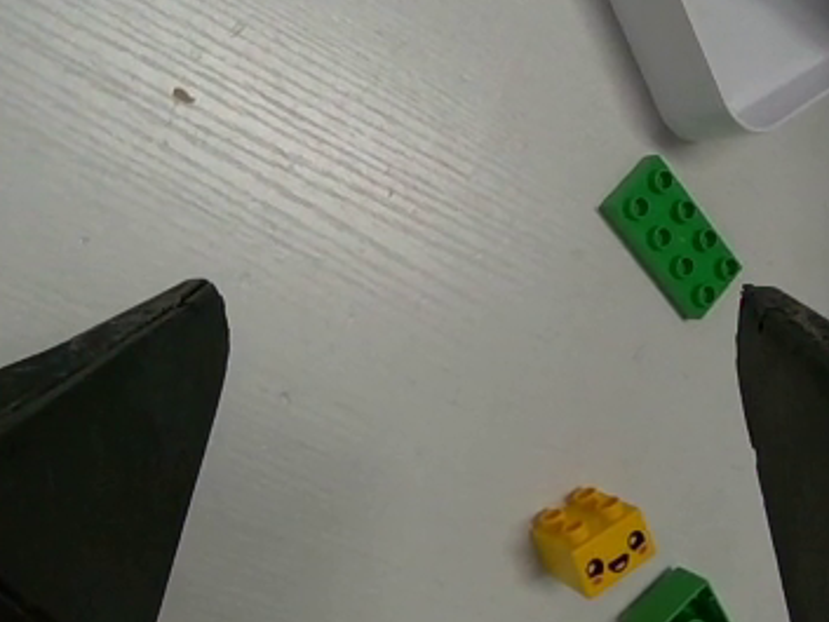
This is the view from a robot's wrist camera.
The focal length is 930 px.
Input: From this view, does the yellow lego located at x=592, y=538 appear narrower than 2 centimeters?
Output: No.
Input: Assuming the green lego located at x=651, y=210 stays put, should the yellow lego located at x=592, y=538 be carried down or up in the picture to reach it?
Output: Up.
